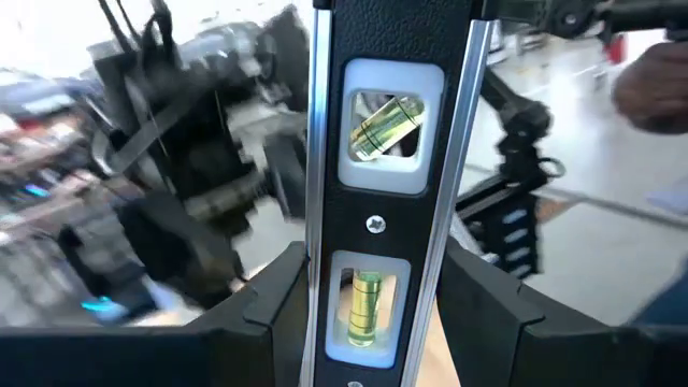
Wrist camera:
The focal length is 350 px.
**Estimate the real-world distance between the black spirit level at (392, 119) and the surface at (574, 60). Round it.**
169 inches

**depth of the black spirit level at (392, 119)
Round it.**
3 inches

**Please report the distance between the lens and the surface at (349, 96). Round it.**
3 inches

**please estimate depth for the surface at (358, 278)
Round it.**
4 inches

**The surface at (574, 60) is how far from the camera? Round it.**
136 inches

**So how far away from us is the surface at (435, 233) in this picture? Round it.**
4 inches

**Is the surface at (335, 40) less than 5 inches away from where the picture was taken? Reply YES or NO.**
YES

